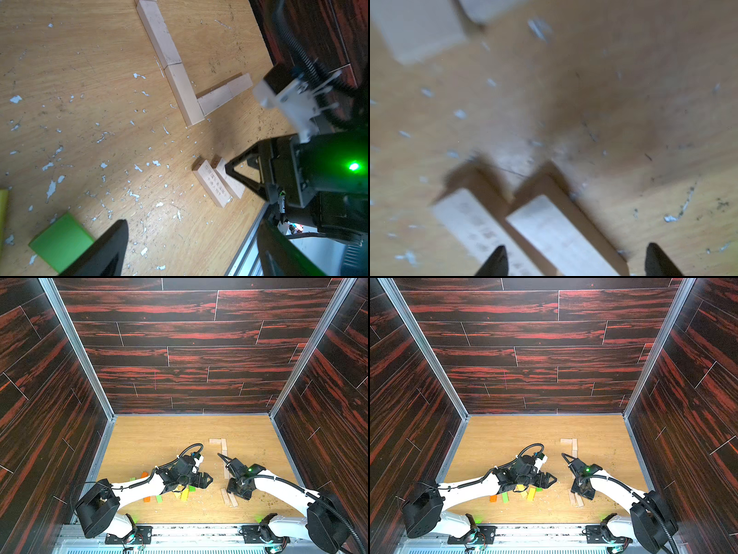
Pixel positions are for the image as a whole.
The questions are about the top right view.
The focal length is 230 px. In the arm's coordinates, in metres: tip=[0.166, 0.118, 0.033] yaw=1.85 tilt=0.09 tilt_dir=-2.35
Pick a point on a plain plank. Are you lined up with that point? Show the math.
Plain plank: at (569, 253)
Spot straight below the gripper: (571, 235)
Offset right in the picture ≈ 0.000 m
Offset up in the picture ≈ -0.011 m
Picture right, in the arm's axes = (cos(yaw), sin(yaw)) = (cos(1.85), sin(1.85)) = (-0.276, 0.961)
Picture up, in the arm's axes = (-sin(yaw), cos(yaw)) = (-0.961, -0.276)
Move = offset right × picture right + offset up × picture up = 0.000 × (-0.276, 0.961) + (-0.011) × (-0.961, -0.276) = (0.011, 0.003) m
New position = tip + move = (0.166, 0.118) + (0.011, 0.003) = (0.177, 0.121) m
Length of the move = √(0.011² + 0.003²) = 0.011 m
Lined up (within 0.02 m)? 0.011 < 0.02, so yes
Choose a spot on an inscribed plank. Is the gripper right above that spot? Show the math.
Inscribed plank: at (480, 236)
Spot straight below the gripper: (571, 235)
Offset right in the picture ≈ -0.043 m
Offset up in the picture ≈ -0.004 m
Picture right, in the arm's axes = (cos(yaw), sin(yaw)) = (cos(1.85), sin(1.85)) = (-0.276, 0.961)
Picture up, in the arm's axes = (-sin(yaw), cos(yaw)) = (-0.961, -0.276)
Move = offset right × picture right + offset up × picture up = -0.043 × (-0.276, 0.961) + (-0.004) × (-0.961, -0.276) = (0.016, -0.040) m
New position = tip + move = (0.166, 0.118) + (0.016, -0.040) = (0.182, 0.078) m
Length of the move = √(0.016² + (-0.040)²) = 0.043 m
Lined up (within 0.02 m)? 0.043 ≥ 0.02, so no
